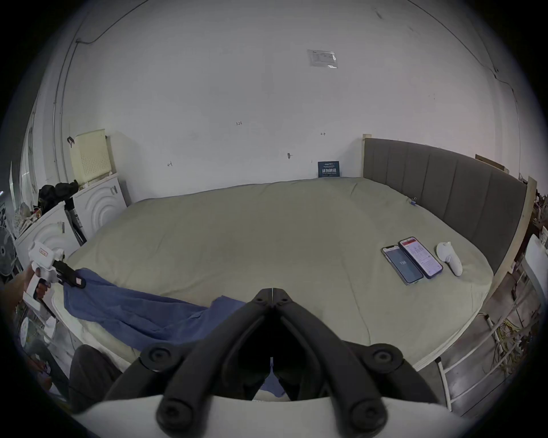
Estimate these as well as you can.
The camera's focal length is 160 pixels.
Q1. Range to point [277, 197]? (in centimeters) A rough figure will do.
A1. 86

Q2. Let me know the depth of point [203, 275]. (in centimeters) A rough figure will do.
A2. 39

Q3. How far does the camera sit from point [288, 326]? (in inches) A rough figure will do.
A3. 3

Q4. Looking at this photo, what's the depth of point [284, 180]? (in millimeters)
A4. 1229

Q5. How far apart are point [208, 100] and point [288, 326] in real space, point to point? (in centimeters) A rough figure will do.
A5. 135

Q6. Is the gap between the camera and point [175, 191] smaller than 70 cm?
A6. No

